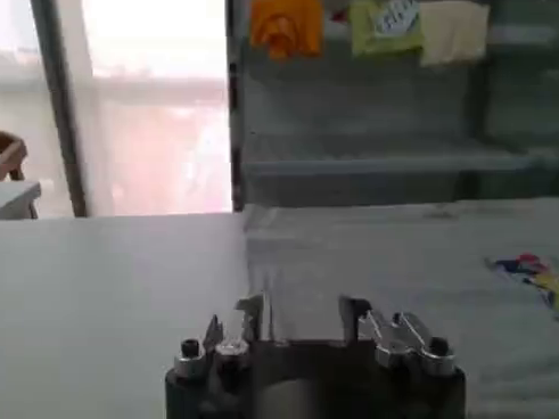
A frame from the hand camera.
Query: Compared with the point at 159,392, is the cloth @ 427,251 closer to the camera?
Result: no
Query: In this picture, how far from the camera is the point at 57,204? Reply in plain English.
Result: The range from the camera to the point at 57,204 is 1677 millimetres.
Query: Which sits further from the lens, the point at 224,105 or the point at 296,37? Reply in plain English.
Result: As for the point at 296,37 and the point at 224,105, the farther away is the point at 224,105.
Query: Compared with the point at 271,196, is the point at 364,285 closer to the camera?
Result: yes
